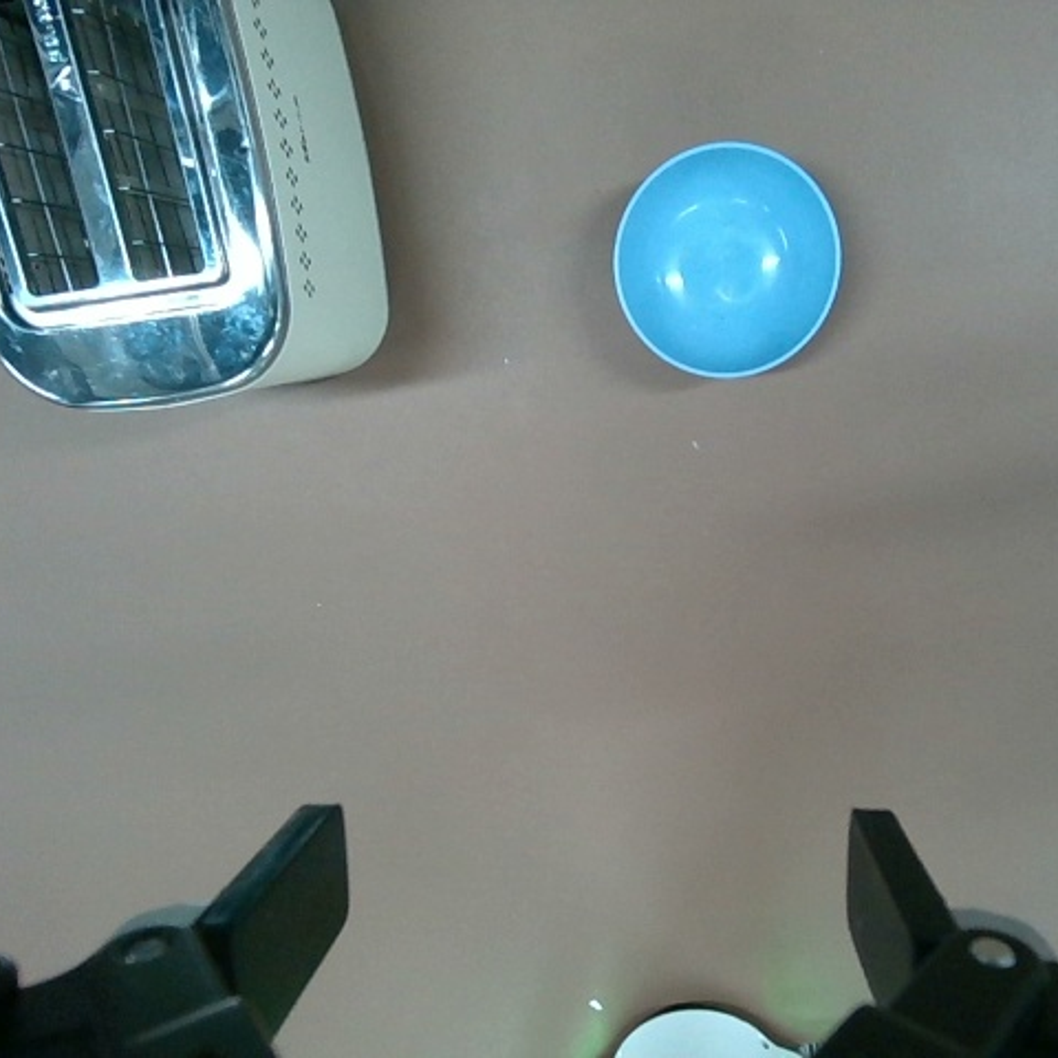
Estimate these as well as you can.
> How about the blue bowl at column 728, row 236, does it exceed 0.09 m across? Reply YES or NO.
YES
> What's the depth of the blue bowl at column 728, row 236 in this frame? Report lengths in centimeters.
About 54.7 cm
